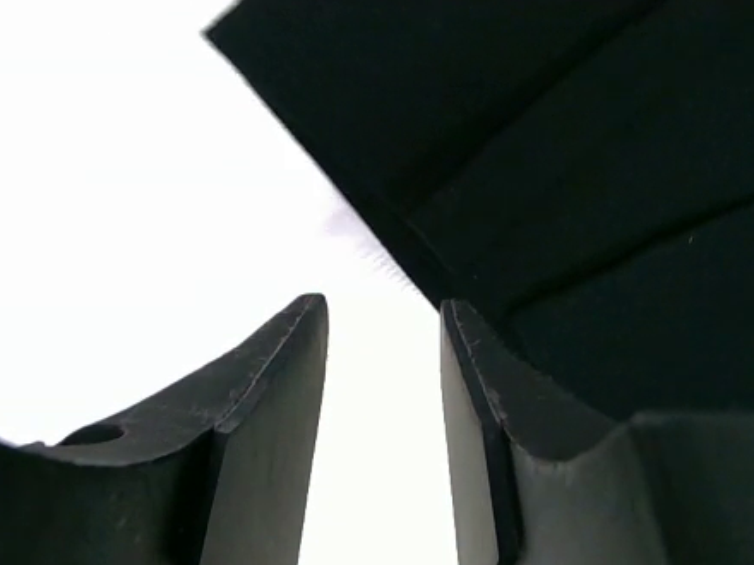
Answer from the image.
The black cloth at (622, 69) — how far ahead of the fingertips along the approach axis, in centimetres? No need to be exact. Digits only.
Answer:
12
Which way, and how far, should the hand shift sideways to be centered on the black cloth at (622, 69), in centimetres? No need to be exact.
Answer:
right 8
